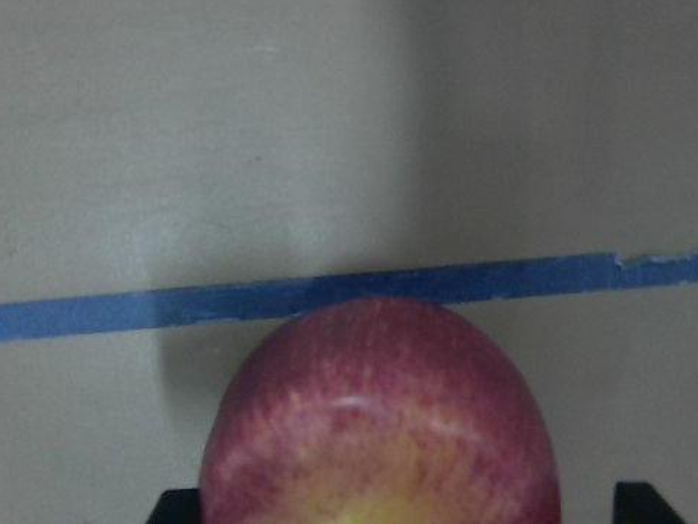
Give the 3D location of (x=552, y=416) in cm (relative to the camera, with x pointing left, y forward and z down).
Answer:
(-5.3, 17.6, 4.0)

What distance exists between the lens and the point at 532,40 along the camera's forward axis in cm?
15.7

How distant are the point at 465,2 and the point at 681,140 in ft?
0.20

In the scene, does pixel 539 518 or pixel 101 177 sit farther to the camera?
pixel 101 177

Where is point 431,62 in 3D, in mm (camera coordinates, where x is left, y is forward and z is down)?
(-19, 157, -47)

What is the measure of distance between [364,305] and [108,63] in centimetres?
8.1

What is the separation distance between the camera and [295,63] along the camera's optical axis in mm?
157

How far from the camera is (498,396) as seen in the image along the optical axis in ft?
0.42

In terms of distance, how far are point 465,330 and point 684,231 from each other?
64mm

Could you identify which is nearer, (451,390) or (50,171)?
(451,390)

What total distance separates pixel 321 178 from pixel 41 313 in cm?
7.7

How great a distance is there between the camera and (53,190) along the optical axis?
0.16 metres

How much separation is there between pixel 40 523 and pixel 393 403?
117 millimetres

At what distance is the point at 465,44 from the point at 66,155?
0.10m

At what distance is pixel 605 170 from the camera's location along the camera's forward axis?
163 mm

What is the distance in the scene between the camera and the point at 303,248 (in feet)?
0.54

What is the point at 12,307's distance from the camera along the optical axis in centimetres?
16.7

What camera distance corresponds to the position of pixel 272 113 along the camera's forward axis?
15.9cm

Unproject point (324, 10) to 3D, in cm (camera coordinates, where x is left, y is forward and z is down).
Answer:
(0.6, 15.5, -5.8)

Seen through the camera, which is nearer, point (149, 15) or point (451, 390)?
point (451, 390)

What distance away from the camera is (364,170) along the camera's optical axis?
0.532 ft
